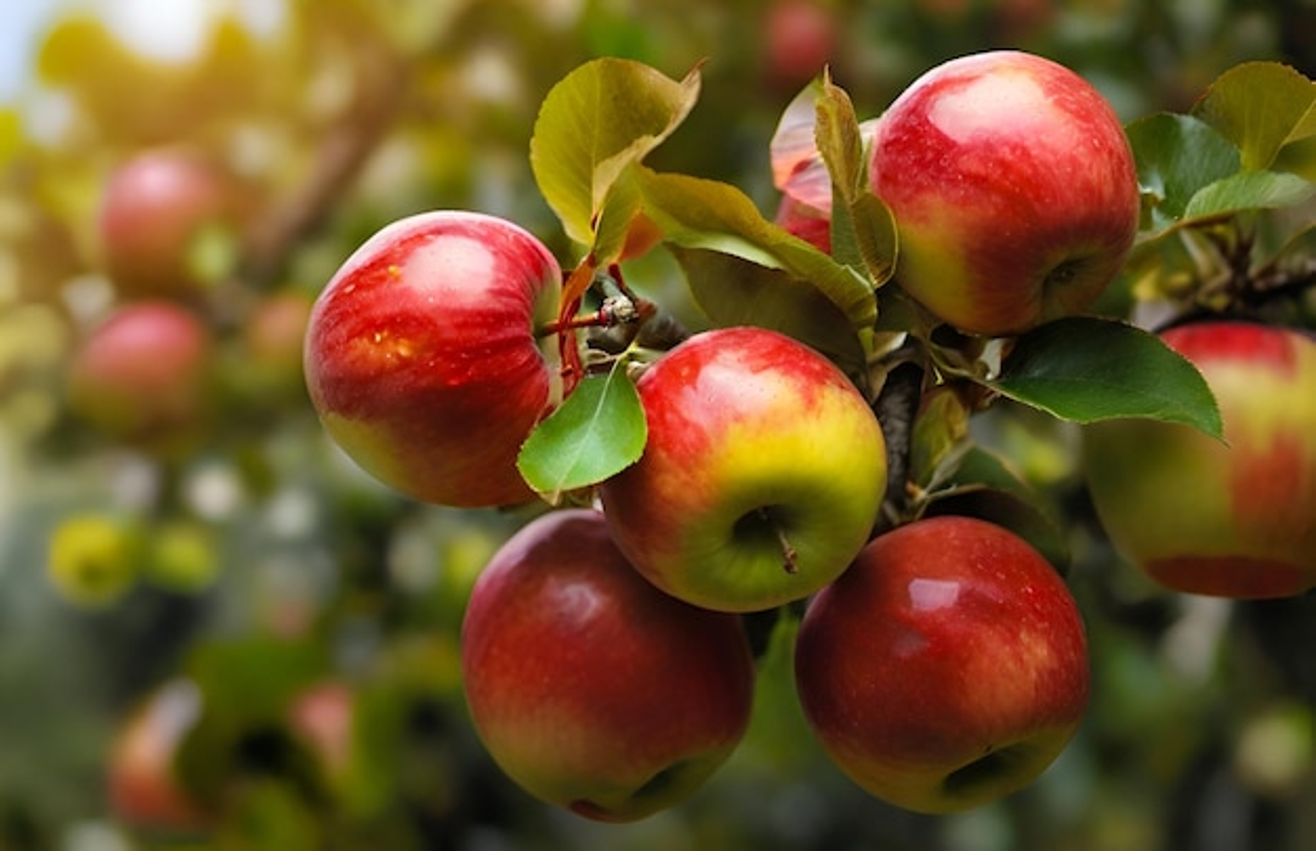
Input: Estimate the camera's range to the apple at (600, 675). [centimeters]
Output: approximately 60.0 centimeters
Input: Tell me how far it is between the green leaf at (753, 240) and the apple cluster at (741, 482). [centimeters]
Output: approximately 7.0 centimeters
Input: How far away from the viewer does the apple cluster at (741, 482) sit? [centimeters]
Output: approximately 55.2 centimeters
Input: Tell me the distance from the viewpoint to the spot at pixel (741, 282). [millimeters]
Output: approximately 604 millimeters
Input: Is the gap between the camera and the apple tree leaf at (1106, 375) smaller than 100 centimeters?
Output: yes
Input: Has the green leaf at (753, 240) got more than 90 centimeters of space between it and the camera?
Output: no
